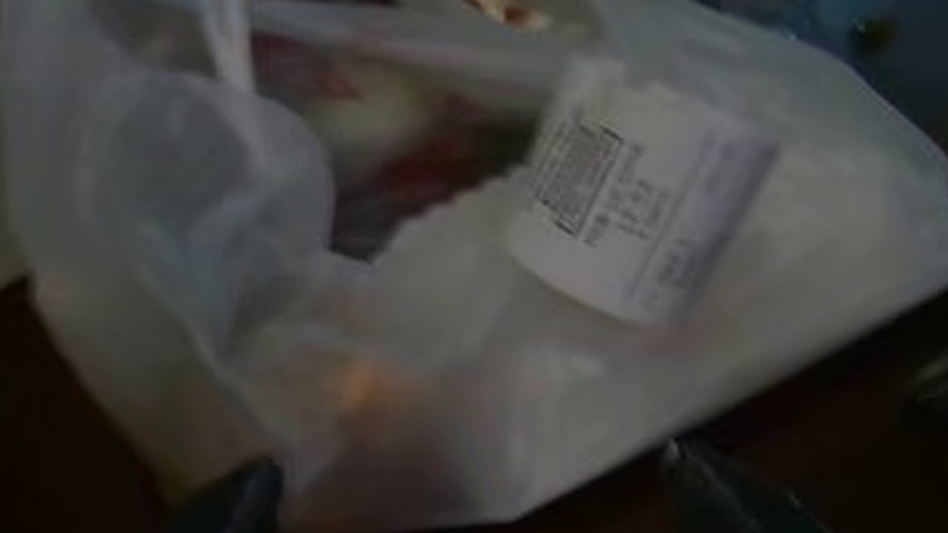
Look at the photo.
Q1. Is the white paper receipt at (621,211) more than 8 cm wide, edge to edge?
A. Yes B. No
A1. B

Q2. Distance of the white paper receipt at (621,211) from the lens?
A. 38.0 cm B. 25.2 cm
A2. B

